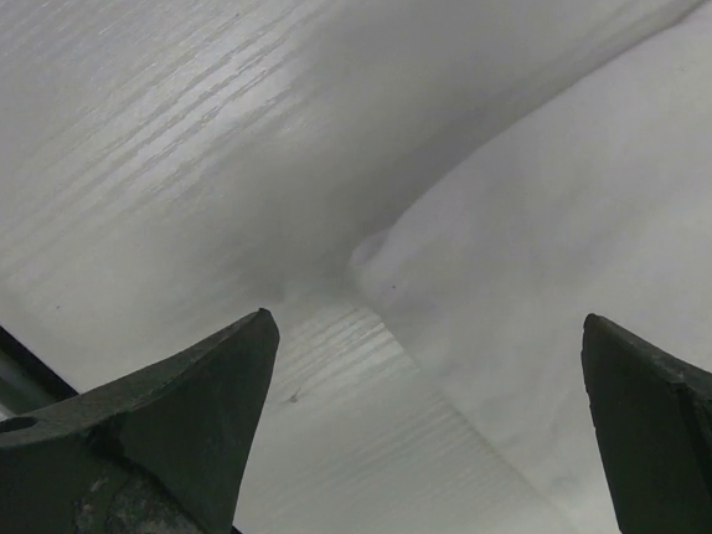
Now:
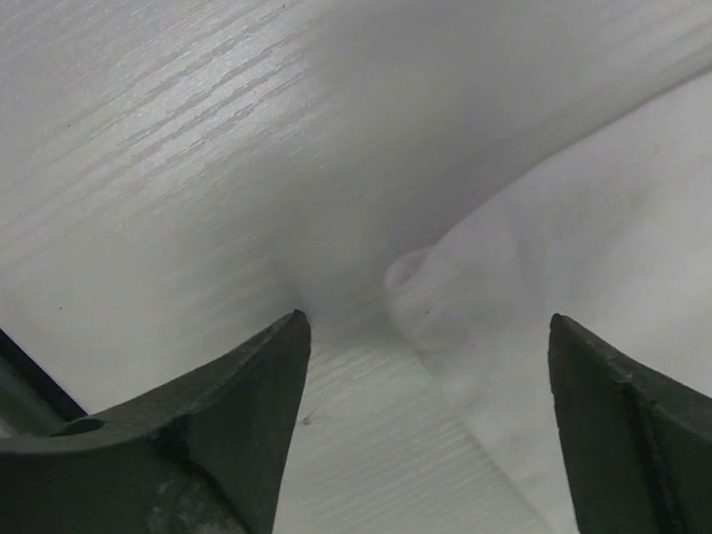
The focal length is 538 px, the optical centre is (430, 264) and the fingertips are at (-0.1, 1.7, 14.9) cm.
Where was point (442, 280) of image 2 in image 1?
[405, 256]
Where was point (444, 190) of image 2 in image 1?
[401, 172]
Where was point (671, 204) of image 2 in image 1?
[616, 171]
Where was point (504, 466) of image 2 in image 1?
[483, 429]
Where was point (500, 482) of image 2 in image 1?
[482, 446]
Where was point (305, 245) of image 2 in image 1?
[277, 233]
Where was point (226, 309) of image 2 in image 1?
[207, 299]
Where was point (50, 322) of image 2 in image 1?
[49, 321]
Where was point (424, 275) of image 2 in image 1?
[387, 252]
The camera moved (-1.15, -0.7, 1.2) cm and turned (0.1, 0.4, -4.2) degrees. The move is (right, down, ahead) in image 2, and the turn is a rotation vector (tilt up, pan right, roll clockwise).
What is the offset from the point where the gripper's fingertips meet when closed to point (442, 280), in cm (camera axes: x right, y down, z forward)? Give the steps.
Match in image 1: (405, 256)
Lens distortion: small
Without the rotation = (405, 256) rotated by (-0.1, -0.4, 4.2) degrees = (402, 255)
Parallax in x = 402 - 442 = -40 px
Pixels from centre = 402 - 430 = -28 px
Depth = (focal length × move right - pixels from centre × move ahead) / parallax = (538 × (-1.15) - (-28) × 1.2) / (-40) = (-618.7 - (-33.6)) / (-40) = -585.1 / (-40) = 14.6 cm
Right of the camera = (x - centre x) × depth / focal length = (442 - 430) × 14.6 / 538 = 0.3 cm
Down from the camera = (y - centre y) × depth / focal length = (280 - 264) × 14.6 / 538 = 0.4 cm
From the fingertips = (right, down, depth) - fingertips = (0.3, 0.4, 14.6) - (-0.1, 1.7, 14.9) = (0.4, -1.3, -0.3) cm
Between the fingers? maybe
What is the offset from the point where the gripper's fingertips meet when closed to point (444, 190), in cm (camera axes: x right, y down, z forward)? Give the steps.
Match in image 1: (401, 172)
Lens distortion: small
Without the rotation = (401, 172) rotated by (-0.1, -0.4, 4.2) degrees = (404, 171)
Parallax in x = 404 - 444 = -40 px
Pixels from centre = 404 - 430 = -26 px
Depth = (focal length × move right - pixels from centre × move ahead) / parallax = (538 × (-1.15) - (-26) × 1.2) / (-40) = (-618.7 - (-31.2)) / (-40) = -587.5 / (-40) = 14.7 cm
Right of the camera = (x - centre x) × depth / focal length = (444 - 430) × 14.7 / 538 = 0.4 cm
Down from the camera = (y - centre y) × depth / focal length = (190 - 264) × 14.7 / 538 = -2.0 cm
From the fingertips = (right, down, depth) - fingertips = (0.4, -2.0, 14.7) - (-0.1, 1.7, 14.9) = (0.5, -3.7, -0.2) cm
Between the fingers? no
